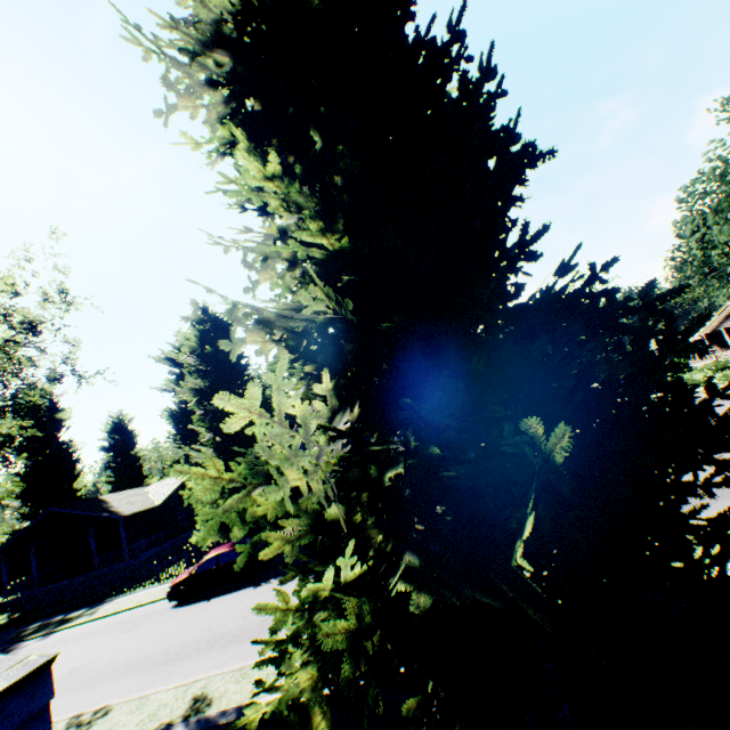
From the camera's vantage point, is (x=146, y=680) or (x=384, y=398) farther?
(x=146, y=680)

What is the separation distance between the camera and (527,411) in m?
3.83

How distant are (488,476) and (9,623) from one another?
118 ft

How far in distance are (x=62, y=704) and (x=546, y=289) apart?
636 inches

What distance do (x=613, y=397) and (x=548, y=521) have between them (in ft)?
5.09

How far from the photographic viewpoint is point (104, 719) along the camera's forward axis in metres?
8.62

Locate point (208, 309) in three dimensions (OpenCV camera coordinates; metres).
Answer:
(-10.16, -3.58, 23.64)

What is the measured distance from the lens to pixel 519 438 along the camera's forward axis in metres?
2.87

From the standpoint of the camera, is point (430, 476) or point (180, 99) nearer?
point (430, 476)

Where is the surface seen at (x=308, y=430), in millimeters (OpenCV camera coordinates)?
(-583, 678, 3771)

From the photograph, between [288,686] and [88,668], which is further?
[88,668]

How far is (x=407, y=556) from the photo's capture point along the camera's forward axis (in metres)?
3.18

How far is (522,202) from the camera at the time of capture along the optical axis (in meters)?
5.01

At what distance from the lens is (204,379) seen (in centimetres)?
2270

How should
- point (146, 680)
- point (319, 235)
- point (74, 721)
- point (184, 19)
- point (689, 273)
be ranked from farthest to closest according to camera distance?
1. point (689, 273)
2. point (146, 680)
3. point (74, 721)
4. point (184, 19)
5. point (319, 235)

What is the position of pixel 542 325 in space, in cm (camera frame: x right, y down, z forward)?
(208, -46, 429)

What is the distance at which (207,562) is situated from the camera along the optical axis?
16844 mm

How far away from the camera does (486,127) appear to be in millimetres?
4223

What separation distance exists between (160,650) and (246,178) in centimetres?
1477

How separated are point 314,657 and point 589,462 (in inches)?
173

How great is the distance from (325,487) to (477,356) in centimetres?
230

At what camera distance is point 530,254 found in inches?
182

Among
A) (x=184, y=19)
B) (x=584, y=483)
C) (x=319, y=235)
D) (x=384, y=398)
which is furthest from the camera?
(x=184, y=19)
